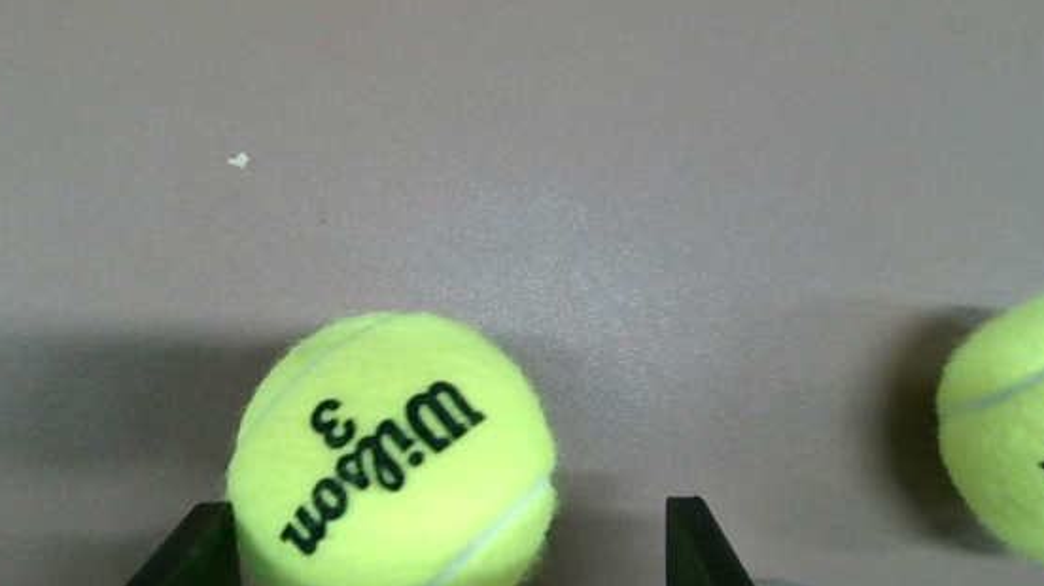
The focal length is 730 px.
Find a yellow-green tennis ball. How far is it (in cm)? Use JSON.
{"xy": [1020, 390], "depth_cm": 16.4}
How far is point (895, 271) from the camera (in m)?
0.208
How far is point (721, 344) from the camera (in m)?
0.199
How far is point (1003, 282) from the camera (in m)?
0.212
